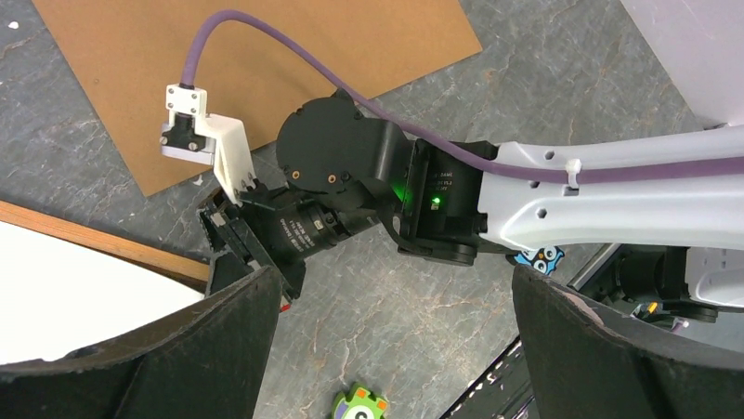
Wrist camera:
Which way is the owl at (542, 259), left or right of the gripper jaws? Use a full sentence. With the gripper as reference, the owl at (542, 259) sits to the right.
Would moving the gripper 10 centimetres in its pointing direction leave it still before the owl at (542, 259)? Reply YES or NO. YES
